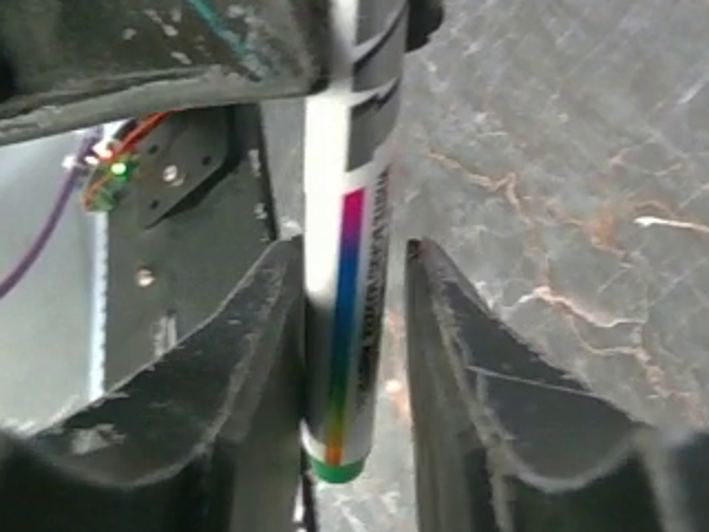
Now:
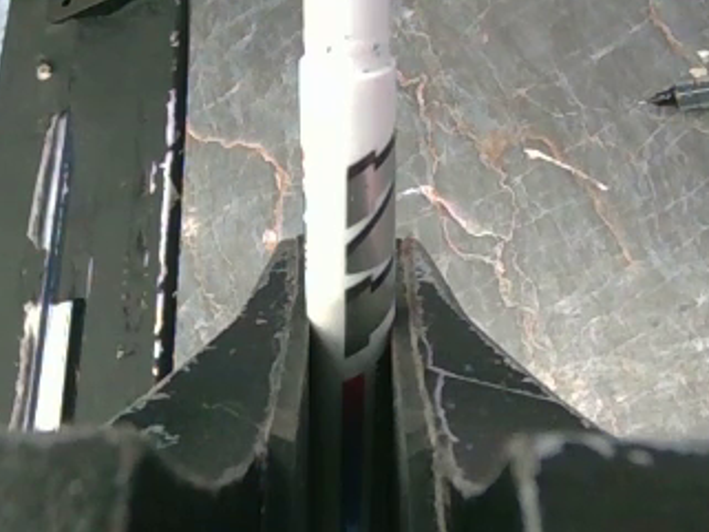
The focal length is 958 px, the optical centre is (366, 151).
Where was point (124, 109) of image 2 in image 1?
[226, 293]
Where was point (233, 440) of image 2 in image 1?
on the gripper
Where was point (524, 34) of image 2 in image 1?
[603, 100]
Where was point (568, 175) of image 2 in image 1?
[691, 233]
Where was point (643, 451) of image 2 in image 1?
on the gripper
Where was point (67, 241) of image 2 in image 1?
hidden
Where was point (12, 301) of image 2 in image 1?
hidden
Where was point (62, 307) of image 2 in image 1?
hidden
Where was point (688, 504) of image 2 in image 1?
on the gripper
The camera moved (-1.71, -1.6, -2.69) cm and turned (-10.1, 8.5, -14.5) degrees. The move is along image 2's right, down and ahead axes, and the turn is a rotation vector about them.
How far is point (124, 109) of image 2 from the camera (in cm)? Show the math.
Same point in image 1: (226, 293)
Lens distortion: small
With the camera's turn undone = (226, 293) rotated by (10.1, -8.5, 14.5) degrees = (68, 68)
Shift in x = 68 - 124 = -56 px
Pixels from centre = 68 - 366 = -298 px
Depth = (focal length · move right - pixels from centre · move ahead) / shift = (958 · (-1.71) - (-298) · (-2.69)) / (-56) = (-1638.18 - 801.62) / (-56) = -2439.8 / (-56) = 43.6 cm
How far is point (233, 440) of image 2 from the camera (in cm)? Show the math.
Same point in image 1: it moves with the camera, so can't triangulate
Depth by eye ≈ 7.6 cm
